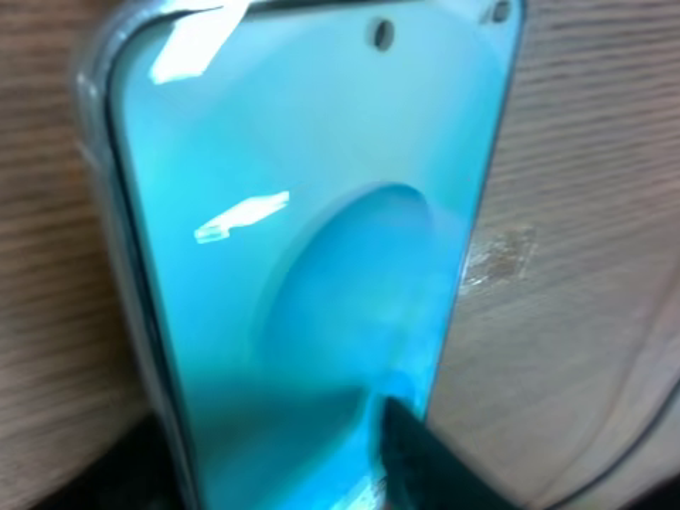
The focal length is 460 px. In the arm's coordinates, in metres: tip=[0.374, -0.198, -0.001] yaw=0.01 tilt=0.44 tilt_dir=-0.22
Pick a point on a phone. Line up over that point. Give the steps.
Phone: at (291, 119)
Where the gripper would land: (285, 418)
Gap right in the image ≈ 0.001 m
Gap up in the image ≈ 0.062 m
Image right, in the arm's axes = (cos(yaw), sin(yaw)) = (cos(0.01), sin(0.01)) = (1.000, 0.010)
Image up, in the arm's axes = (-sin(yaw), cos(yaw)) = (-0.010, 1.000)
Move = gap right × image right + gap up × image up = 0.001 × (1.000, 0.010) + 0.062 × (-0.010, 1.000) = (0.000, 0.062) m
Goal = tip + move = (0.374, -0.198) + (0.000, 0.062) = (0.374, -0.136) m
Distance to move = √(0.000² + 0.062²) = 0.062 m
Lined up before the move (within 0.02 m)? 0.062 ≥ 0.02, so no
